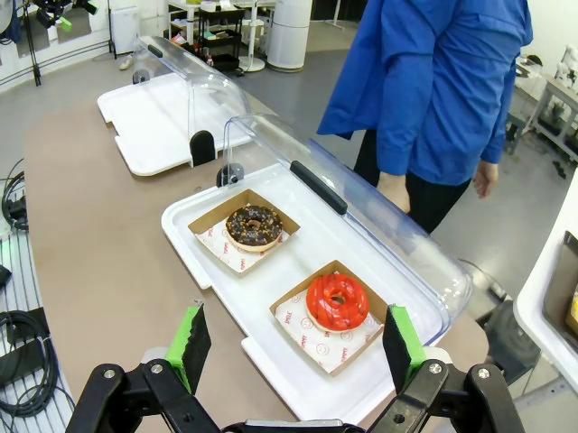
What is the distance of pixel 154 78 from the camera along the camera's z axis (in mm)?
889

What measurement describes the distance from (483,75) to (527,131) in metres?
4.268

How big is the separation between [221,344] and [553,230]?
3.020ft

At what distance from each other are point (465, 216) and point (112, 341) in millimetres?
2292

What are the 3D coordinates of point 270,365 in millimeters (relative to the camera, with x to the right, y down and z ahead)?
(-25, 186, 397)

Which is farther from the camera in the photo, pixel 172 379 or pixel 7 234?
pixel 7 234

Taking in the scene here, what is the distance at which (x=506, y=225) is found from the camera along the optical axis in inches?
82.83

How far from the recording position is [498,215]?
217.3cm

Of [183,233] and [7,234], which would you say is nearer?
[183,233]

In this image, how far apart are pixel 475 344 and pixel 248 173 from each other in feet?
1.723

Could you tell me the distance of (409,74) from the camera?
20.25 inches

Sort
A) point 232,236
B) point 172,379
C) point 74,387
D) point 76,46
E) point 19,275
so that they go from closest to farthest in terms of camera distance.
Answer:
point 172,379, point 74,387, point 232,236, point 19,275, point 76,46

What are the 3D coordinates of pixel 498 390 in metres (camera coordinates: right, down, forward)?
(0.062, 0.050, 0.074)

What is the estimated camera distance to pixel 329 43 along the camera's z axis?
4.193 m

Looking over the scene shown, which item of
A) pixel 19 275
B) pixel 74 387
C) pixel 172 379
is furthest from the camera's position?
pixel 19 275

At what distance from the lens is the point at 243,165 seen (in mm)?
607

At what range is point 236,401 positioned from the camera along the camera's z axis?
37.8cm

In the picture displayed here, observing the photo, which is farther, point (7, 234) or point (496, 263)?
point (496, 263)

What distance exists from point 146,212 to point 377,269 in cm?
42.9

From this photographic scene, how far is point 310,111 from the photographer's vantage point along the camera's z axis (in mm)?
2699

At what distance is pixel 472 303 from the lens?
1594mm

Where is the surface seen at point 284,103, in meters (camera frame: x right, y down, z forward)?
(-0.042, -1.058, 2.755)

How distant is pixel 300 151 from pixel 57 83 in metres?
3.825
